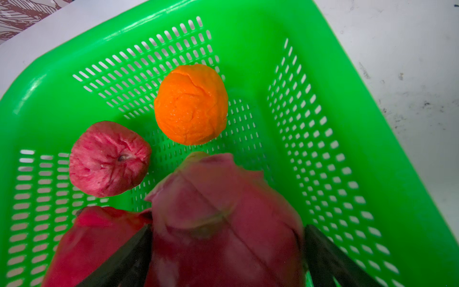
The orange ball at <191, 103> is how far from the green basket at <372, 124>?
about 11.5 centimeters
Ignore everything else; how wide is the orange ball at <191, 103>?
about 6.5 centimeters
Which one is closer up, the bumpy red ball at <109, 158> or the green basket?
the green basket
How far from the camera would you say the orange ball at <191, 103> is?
about 13.0 centimeters
